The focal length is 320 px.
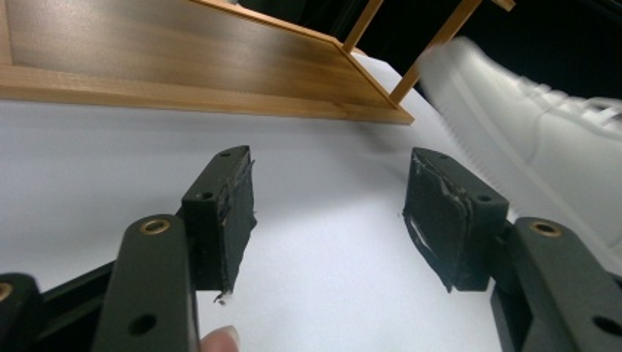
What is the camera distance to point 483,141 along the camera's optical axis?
0.933ft

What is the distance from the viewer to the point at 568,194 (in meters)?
0.251

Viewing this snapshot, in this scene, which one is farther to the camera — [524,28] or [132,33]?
[524,28]

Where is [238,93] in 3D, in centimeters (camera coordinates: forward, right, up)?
(28.9, -6.6, 7.6)

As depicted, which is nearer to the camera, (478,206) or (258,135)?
(478,206)

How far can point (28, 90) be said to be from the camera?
18.4 centimetres

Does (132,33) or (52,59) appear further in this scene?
(132,33)

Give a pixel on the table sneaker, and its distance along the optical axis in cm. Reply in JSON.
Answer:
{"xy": [528, 125], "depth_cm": 26.7}

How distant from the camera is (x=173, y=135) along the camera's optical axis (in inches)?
8.89

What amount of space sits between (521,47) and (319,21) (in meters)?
1.038

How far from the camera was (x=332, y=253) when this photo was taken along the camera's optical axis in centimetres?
22.4

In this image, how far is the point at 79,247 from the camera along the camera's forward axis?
0.147 m

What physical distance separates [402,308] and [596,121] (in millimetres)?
215

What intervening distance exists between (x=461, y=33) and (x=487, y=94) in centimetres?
112.8

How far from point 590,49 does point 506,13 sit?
0.927 ft

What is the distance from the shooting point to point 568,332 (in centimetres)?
4.6

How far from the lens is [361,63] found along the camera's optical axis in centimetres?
57.6

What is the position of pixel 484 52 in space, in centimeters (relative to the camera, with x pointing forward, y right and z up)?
(116.7, 64.1, 45.8)
